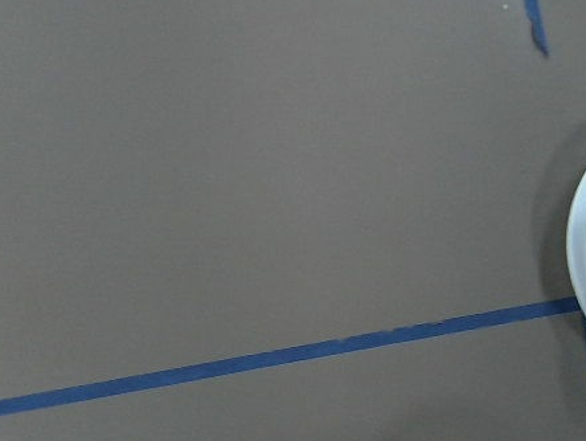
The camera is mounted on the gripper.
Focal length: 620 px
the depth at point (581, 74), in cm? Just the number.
42.1

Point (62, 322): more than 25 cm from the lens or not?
yes

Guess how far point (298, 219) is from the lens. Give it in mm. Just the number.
418

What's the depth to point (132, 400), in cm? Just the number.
41.1

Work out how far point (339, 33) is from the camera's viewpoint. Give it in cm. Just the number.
42.5

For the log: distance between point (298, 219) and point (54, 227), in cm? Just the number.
16.3

